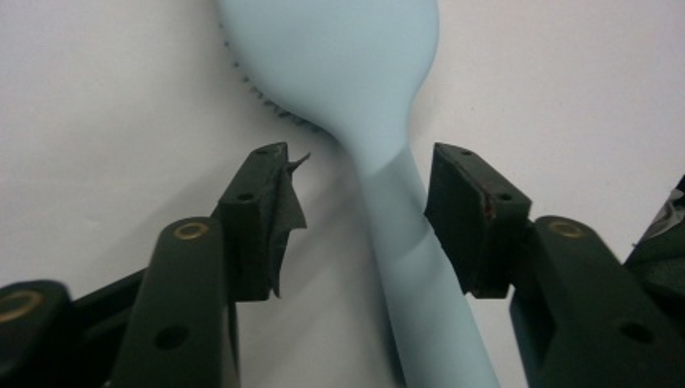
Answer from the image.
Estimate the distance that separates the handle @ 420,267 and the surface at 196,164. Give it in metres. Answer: Approx. 0.085 m
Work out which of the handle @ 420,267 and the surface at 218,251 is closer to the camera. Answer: The surface at 218,251
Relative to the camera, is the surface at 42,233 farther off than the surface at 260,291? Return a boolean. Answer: True
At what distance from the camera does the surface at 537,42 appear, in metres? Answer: Approx. 0.163 m
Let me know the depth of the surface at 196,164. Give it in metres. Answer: Approx. 0.125 m
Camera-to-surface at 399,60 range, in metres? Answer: Approx. 0.102 m
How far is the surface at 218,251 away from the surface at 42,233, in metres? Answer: Approx. 0.086 m
